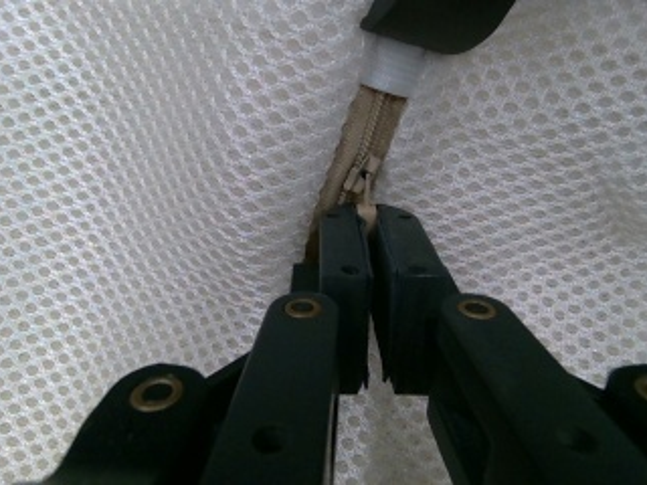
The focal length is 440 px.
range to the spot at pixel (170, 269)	11.3 cm.
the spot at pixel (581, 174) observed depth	10.9 cm.
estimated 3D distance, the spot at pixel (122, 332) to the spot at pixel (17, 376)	3.2 cm.
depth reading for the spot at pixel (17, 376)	11.7 cm.
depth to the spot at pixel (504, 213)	10.6 cm.
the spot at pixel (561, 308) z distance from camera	10.5 cm.
